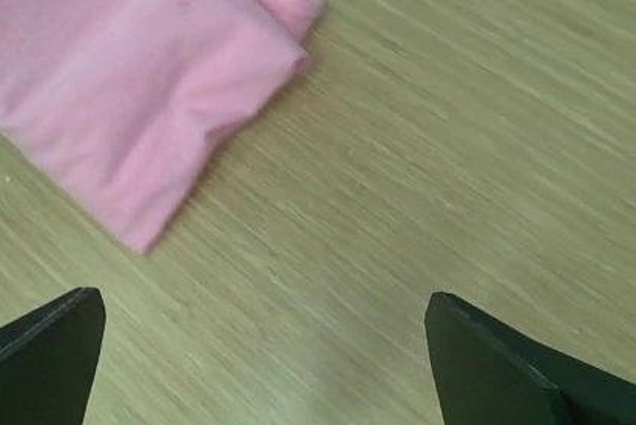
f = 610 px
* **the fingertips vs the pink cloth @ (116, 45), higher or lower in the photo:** lower
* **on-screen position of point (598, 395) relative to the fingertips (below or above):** below
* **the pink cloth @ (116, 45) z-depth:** 0.38m
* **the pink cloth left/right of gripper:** left
